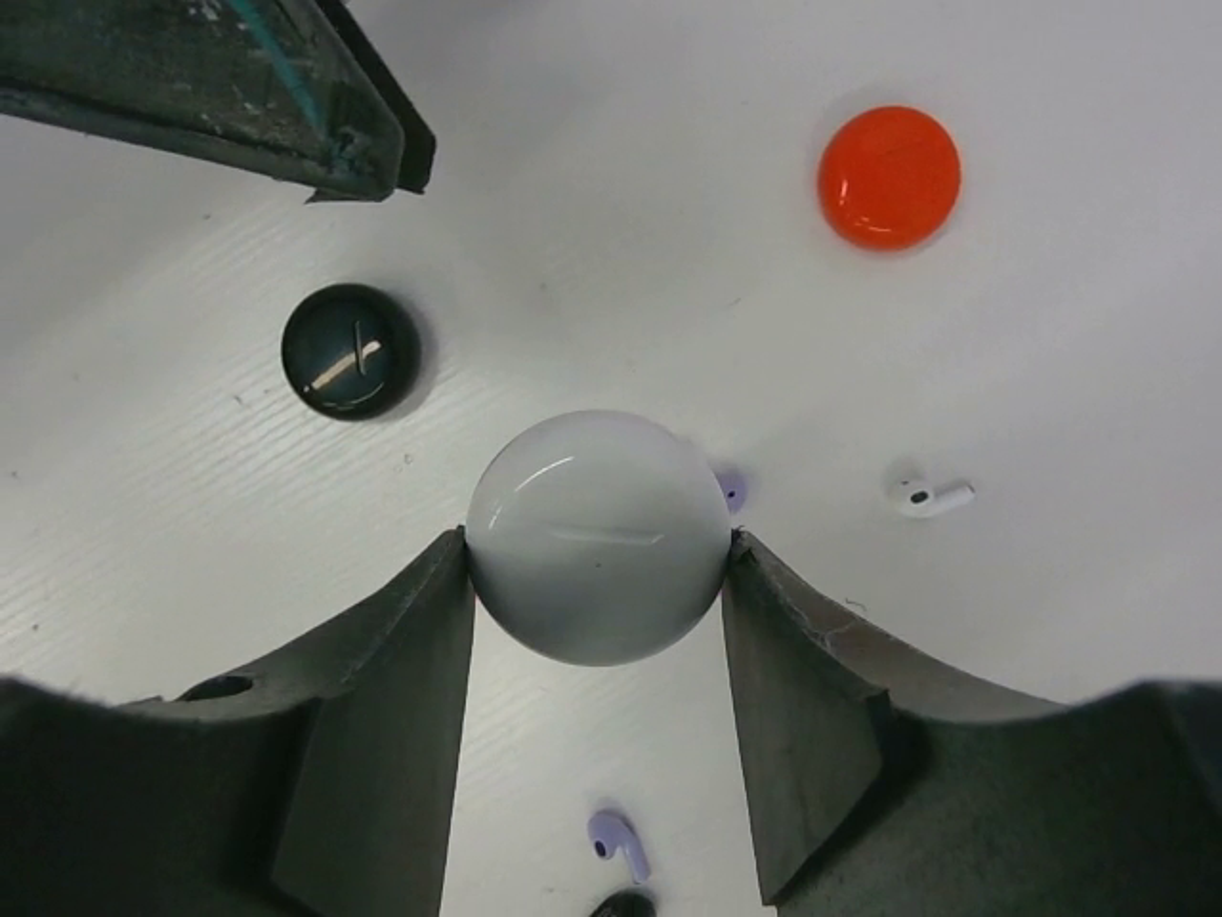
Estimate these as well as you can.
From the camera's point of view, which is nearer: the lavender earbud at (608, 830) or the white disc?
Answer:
the white disc
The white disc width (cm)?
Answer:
roughly 4.7 centimetres
